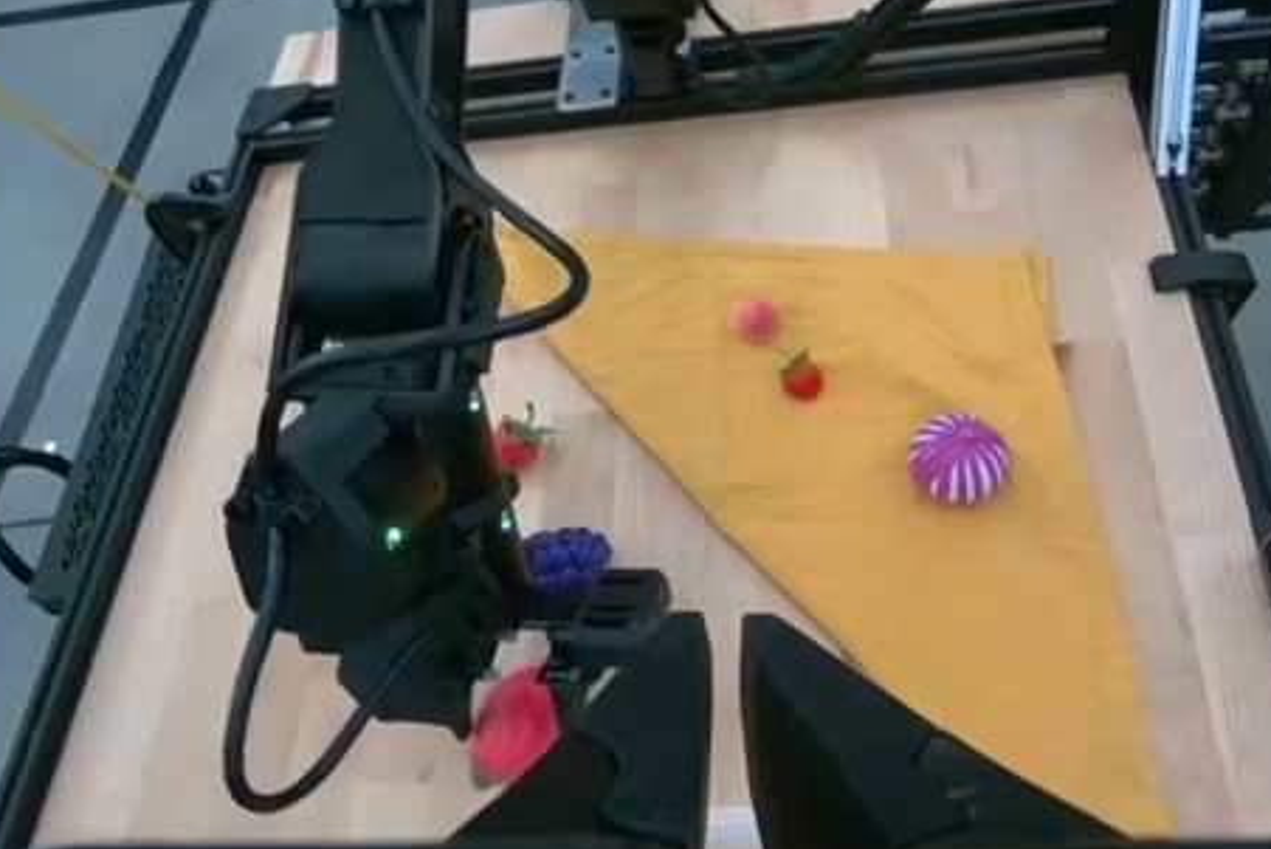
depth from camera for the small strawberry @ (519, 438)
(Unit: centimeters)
Approx. 60.2 centimeters.

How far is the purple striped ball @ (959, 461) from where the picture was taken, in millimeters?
Approx. 518 millimeters.

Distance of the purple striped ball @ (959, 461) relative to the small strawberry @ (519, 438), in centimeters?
Approx. 27.5 centimeters.

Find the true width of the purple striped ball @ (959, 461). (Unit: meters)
Approx. 0.054 meters.

